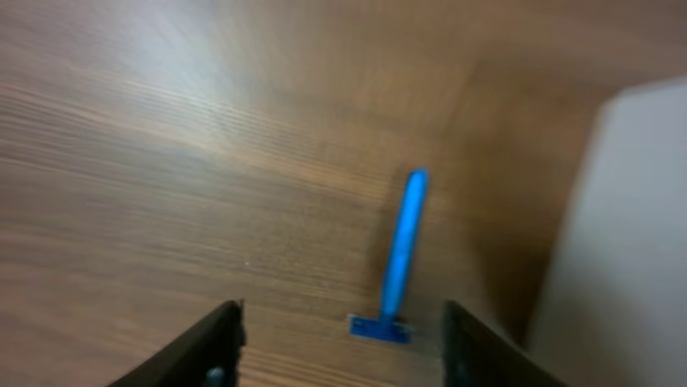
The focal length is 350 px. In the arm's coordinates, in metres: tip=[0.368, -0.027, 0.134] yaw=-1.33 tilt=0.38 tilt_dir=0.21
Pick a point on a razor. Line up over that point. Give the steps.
Razor: pixel (398, 256)
Going straight down, the gripper lands at: (341, 228)
Gap right in the picture ≈ 0.038 m
Gap up in the picture ≈ -0.017 m
Picture right, in the arm's axes = (cos(yaw), sin(yaw)) = (cos(-1.33), sin(-1.33)) = (0.238, -0.971)
Picture up, in the arm's axes = (-sin(yaw), cos(yaw)) = (0.971, 0.238)
Move = gap right × picture right + gap up × picture up = 0.038 × (0.238, -0.971) + (-0.017) × (0.971, 0.238) = (-0.007, -0.041) m
New position = tip + move = (0.368, -0.027) + (-0.007, -0.041) = (0.361, -0.068) m
Distance to move = √((-0.007)² + (-0.041)²) = 0.042 m
Lined up already (within 0.02 m)? 0.042 ≥ 0.02, so no
